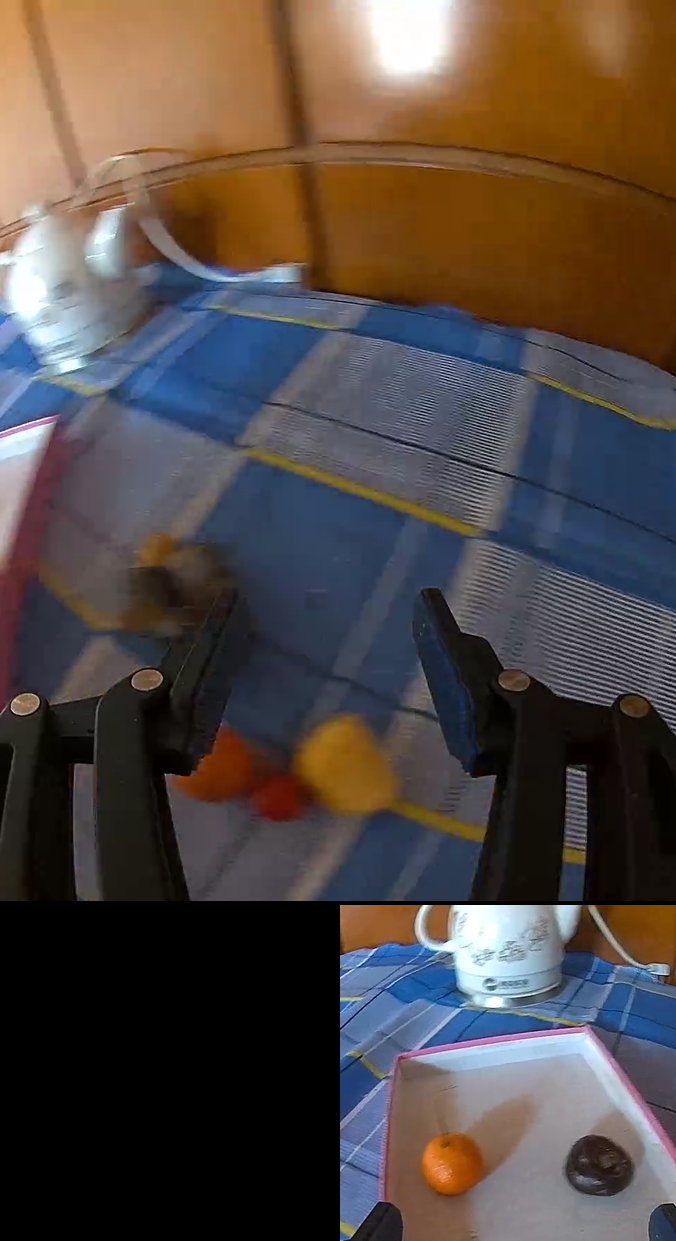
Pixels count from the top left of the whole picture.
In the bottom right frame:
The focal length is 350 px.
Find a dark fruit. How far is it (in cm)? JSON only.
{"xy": [600, 1166], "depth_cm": 21.6}
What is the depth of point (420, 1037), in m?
0.393
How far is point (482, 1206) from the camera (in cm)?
22.3
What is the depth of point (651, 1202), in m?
0.221
